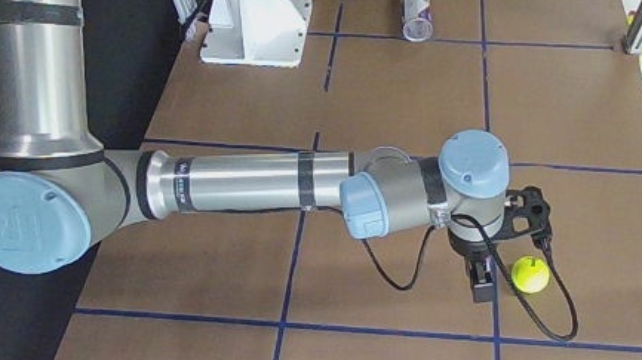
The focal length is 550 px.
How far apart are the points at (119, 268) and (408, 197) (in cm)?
75.0
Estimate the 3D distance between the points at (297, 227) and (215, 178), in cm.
43.1
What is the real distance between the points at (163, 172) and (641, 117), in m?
1.086
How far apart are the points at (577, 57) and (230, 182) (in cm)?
105.2
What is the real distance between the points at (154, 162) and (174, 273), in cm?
43.3
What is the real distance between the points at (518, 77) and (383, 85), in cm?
34.4
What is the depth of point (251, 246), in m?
1.115
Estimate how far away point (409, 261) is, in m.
1.093
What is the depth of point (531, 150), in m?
1.258
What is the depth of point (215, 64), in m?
1.408
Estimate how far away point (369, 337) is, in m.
1.006
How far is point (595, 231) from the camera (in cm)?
113.6
